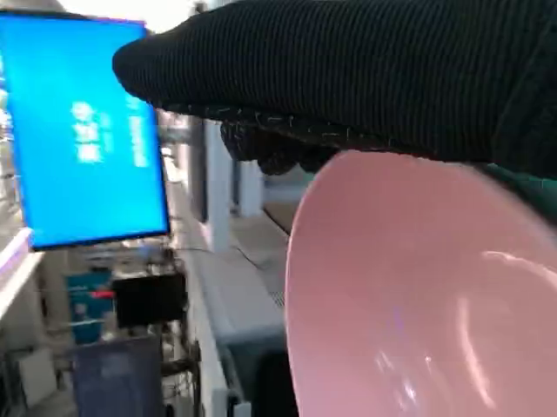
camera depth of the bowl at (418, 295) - 0.176 metres.
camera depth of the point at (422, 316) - 0.177 metres.
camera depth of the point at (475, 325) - 0.155 metres.
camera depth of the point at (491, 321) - 0.149 metres.
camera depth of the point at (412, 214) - 0.152 metres.
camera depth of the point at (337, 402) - 0.187 metres.
